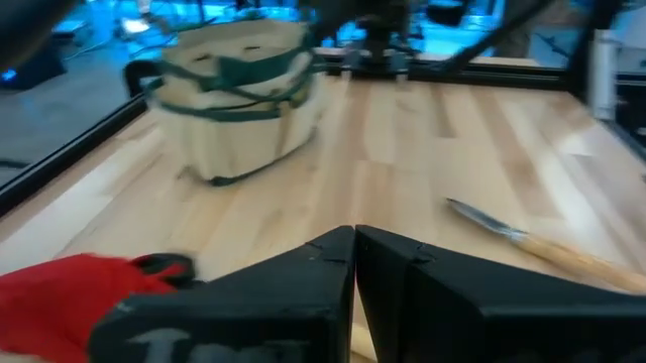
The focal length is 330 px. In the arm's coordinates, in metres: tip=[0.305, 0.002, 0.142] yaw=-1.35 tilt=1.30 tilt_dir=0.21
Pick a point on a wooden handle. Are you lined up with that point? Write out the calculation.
Wooden handle: at (572, 260)
Spot straight below the gripper: below the picture
Error right in the picture ~ 0.201 m
Error up in the picture ~ 0.109 m
Picture right, in the arm's axes = (cos(yaw), sin(yaw)) = (cos(-1.35), sin(-1.35)) = (0.219, -0.976)
Picture up, in the arm's axes = (-sin(yaw), cos(yaw)) = (0.976, 0.219)
Move = error right * picture right + error up * picture up = 0.201 * (0.219, -0.976) + 0.109 * (0.976, 0.219) = (0.150, -0.172) m
Goal = tip + move = (0.305, 0.002) + (0.150, -0.172) = (0.455, -0.170) m
Distance to move = sqrt(0.150**2 + (-0.172)**2) = 0.228 m
Lined up (within 0.02 m)? 0.228 >= 0.02, so no
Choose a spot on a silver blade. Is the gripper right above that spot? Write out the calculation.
Silver blade: at (499, 227)
Spot straight below the gripper: below the picture
Error right in the picture ~ 0.160 m
Error up in the picture ~ 0.157 m
Picture right, in the arm's axes = (cos(yaw), sin(yaw)) = (cos(-1.35), sin(-1.35)) = (0.219, -0.976)
Picture up, in the arm's axes = (-sin(yaw), cos(yaw)) = (0.976, 0.219)
Move = error right * picture right + error up * picture up = 0.160 * (0.219, -0.976) + 0.157 * (0.976, 0.219) = (0.188, -0.122) m
Goal = tip + move = (0.305, 0.002) + (0.188, -0.122) = (0.493, -0.120) m
Distance to move = sqrt(0.188**2 + (-0.122)**2) = 0.224 m
Lined up (within 0.02 m)? 0.224 >= 0.02, so no
